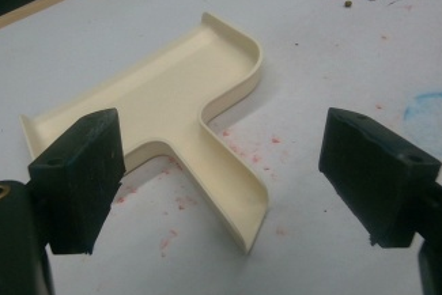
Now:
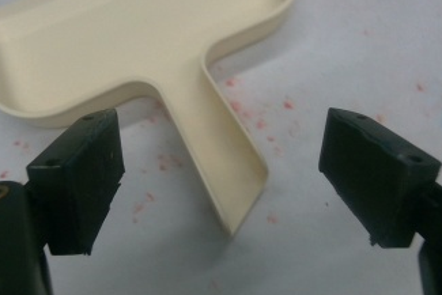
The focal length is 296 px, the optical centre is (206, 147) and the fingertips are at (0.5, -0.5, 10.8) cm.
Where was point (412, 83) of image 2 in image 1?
[372, 105]
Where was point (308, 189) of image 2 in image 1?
[306, 202]
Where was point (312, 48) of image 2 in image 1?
[285, 96]
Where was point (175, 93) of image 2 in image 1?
[183, 146]
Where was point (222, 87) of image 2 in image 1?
[220, 136]
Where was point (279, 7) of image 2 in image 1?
[252, 70]
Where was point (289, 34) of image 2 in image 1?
[265, 90]
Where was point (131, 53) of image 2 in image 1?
[145, 125]
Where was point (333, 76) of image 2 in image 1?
[308, 113]
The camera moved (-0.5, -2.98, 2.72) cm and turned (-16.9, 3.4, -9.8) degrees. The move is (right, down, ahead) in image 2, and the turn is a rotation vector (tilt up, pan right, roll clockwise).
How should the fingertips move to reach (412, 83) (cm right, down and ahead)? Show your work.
Match in image 1: (372, 105)
Lens distortion: small
Corrected for the turn = (372, 105) rotated by (16.9, -3.4, 9.8) degrees = (373, 43)
Shift in y = 43 - 83 = -40 px
Pixels from centre = 43 - 147 = -104 px
Depth = (focal length * move down - pixels from centre * move ahead) / shift = (296 * (-2.98) - (-104) * 2.72) / (-40) = (-882.08 - (-282.88)) / (-40) = -599.2 / (-40) = 15.0 cm
Right of the camera = (x - centre x) * depth / focal length = (412 - 206) * 15.0 / 296 = 10.4 cm
Down from the camera = (y - centre y) * depth / focal length = (83 - 147) * 15.0 / 296 = -3.2 cm
Offset = (right, down, depth) - fingertips = (10.4, -3.2, 15.0) - (0.5, -0.5, 10.8) = (9.9, -2.7, 4.2) cm
Between the fingers? no
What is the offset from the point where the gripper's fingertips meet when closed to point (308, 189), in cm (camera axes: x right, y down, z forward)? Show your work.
Match in image 1: (306, 202)
Lens distortion: small
Corrected for the turn = (306, 202) rotated by (16.9, -3.4, 9.8) degrees = (282, 128)
Shift in y = 128 - 189 = -61 px
Pixels from centre = 128 - 147 = -19 px
Depth = (focal length * move down - pixels from centre * move ahead) / shift = (296 * (-2.98) - (-19) * 2.72) / (-61) = (-882.08 - (-51.68)) / (-61) = -830.4 / (-61) = 13.6 cm
Right of the camera = (x - centre x) * depth / focal length = (308 - 206) * 13.6 / 296 = 4.7 cm
Down from the camera = (y - centre y) * depth / focal length = (189 - 147) * 13.6 / 296 = 1.9 cm
Offset = (right, down, depth) - fingertips = (4.7, 1.9, 13.6) - (0.5, -0.5, 10.8) = (4.2, 2.4, 2.8) cm
Between the fingers? no
